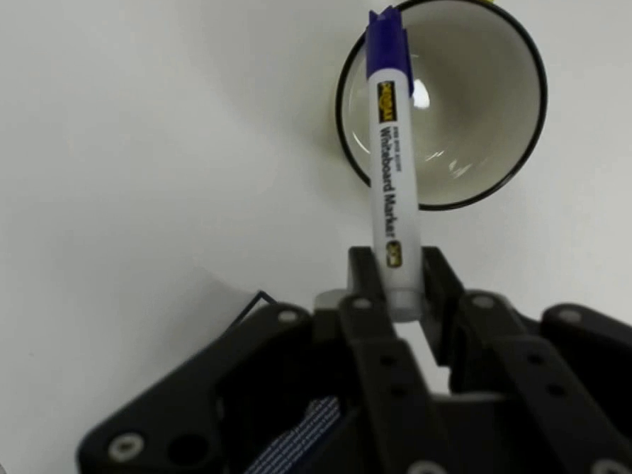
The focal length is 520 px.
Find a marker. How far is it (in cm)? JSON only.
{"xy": [393, 203], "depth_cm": 16.7}
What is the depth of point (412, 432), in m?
0.077
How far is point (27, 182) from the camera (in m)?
0.324
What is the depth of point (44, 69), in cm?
30.8
